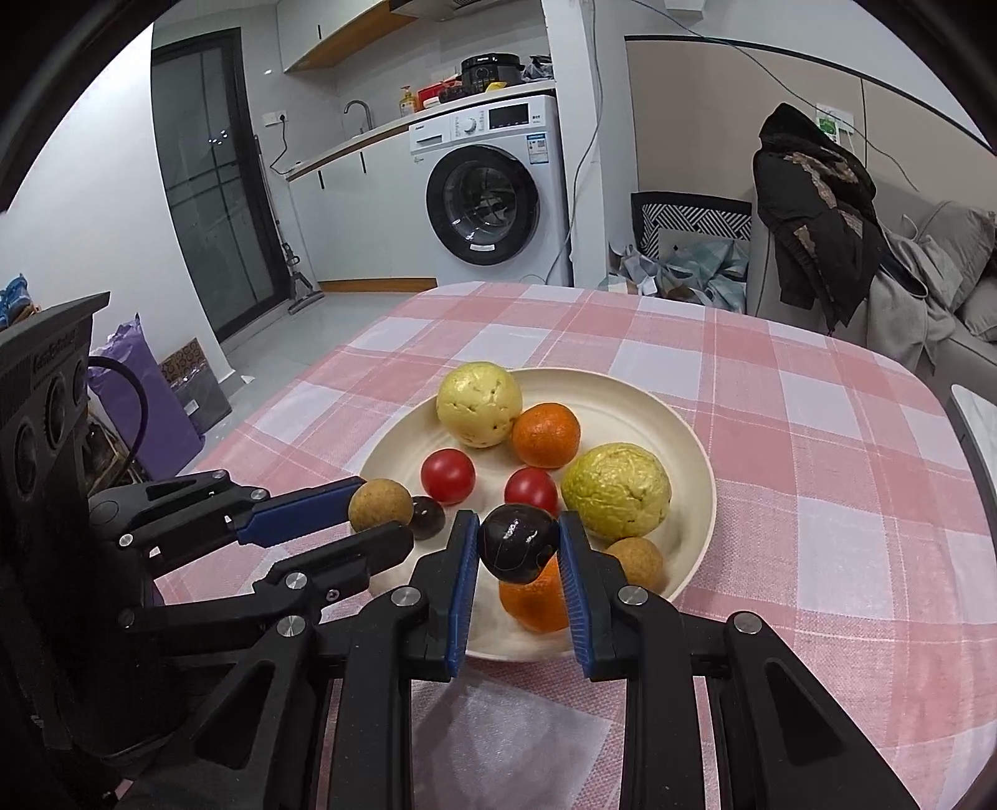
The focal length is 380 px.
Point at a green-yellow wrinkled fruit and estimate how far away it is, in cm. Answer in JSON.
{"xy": [617, 488], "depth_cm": 15.8}
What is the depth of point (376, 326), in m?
0.450
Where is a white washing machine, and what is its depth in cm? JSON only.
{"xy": [490, 164], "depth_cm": 108.1}
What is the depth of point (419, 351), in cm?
38.0
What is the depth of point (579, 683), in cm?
13.7
